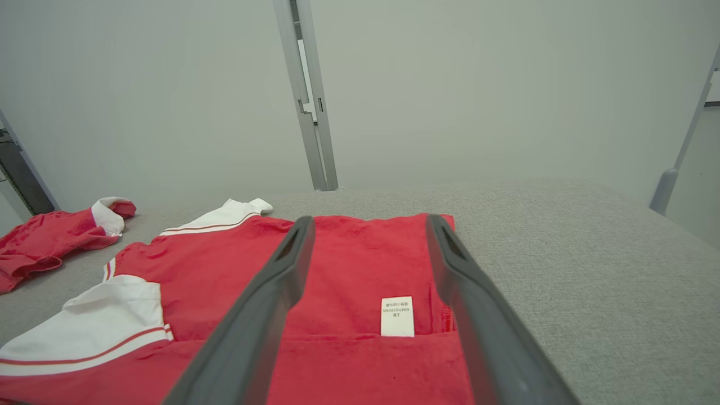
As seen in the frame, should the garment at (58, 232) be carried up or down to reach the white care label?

down

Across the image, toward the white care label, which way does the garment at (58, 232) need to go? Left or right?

right

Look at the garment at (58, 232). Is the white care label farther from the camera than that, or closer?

closer

